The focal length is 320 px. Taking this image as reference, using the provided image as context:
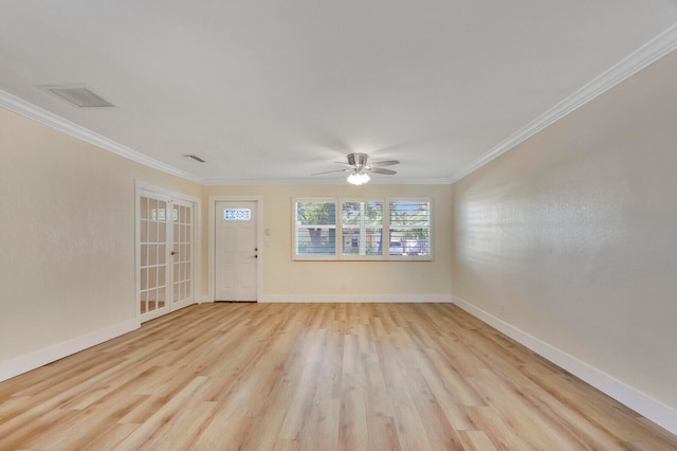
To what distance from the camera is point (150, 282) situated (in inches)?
194

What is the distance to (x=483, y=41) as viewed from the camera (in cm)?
196

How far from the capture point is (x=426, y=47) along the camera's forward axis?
2.01m

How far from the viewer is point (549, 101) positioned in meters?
2.83

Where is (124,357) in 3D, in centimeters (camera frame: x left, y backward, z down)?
(221, -334, 136)

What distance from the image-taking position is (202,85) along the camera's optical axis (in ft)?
8.17

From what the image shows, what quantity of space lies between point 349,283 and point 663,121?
496 cm

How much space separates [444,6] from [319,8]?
646mm

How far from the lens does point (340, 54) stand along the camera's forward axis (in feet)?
6.85

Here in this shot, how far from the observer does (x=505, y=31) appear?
1867 mm

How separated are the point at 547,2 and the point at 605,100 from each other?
1.32m

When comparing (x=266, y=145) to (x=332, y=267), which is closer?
(x=266, y=145)

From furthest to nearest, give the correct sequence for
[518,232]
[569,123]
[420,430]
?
[518,232] → [569,123] → [420,430]

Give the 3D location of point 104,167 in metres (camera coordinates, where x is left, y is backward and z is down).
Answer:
(2.84, -3.93, -0.70)

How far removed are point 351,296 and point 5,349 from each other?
15.4 ft

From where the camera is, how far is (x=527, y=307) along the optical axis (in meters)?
3.59

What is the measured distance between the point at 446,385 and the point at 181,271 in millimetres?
4871

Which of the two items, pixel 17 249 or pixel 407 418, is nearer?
pixel 407 418

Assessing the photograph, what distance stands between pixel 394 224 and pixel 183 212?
3.94 m

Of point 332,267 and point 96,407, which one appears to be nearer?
point 96,407

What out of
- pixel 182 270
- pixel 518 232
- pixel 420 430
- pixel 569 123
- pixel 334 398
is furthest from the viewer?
pixel 182 270

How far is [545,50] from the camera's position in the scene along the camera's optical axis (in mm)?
2057

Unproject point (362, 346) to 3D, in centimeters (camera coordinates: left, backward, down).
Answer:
(-27, -365, 136)
